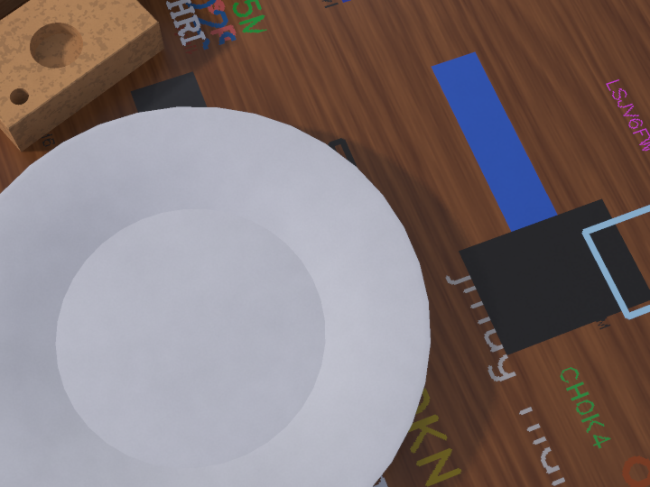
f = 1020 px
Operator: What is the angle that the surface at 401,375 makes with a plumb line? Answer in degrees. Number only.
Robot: 69
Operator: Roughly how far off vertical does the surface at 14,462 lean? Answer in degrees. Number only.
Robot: 69
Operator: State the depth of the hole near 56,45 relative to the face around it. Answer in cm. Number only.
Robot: 1
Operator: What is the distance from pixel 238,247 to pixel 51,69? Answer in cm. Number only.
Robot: 12
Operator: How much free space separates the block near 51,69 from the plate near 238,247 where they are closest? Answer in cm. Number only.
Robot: 2
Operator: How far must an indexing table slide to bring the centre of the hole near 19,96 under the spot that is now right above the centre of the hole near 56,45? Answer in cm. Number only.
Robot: 3
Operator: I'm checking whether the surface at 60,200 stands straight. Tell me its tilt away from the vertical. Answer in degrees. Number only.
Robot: 69
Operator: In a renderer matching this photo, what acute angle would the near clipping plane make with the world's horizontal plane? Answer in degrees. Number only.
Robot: 21
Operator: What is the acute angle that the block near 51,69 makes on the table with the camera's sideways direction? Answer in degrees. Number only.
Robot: 42
